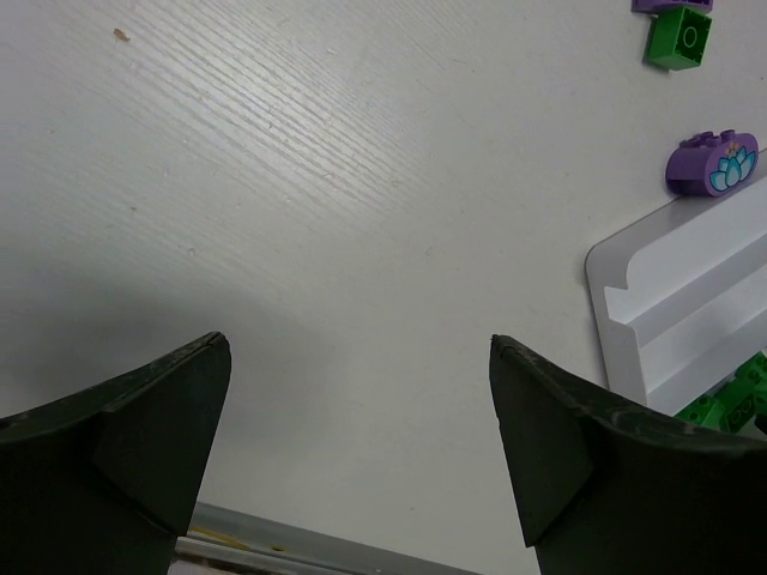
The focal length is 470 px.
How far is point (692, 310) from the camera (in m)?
0.383
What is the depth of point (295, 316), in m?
0.279
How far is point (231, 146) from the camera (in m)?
0.244
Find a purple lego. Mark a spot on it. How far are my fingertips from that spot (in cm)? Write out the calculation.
Where the fingertips would meet: pixel (357, 345), depth: about 14.9 cm
Purple lego: pixel (710, 164), depth: about 34.8 cm
Forward = object depth - fingertip depth = 34.8 - 14.9 = 19.9 cm
Right of the fingertips: about 25.6 cm
Down from the fingertips: about -11.2 cm
Straight-line distance = sqrt(forward^2 + right^2 + down^2) = sqrt(19.9^2 + 25.6^2 + (-11.2)^2) = 34.3 cm
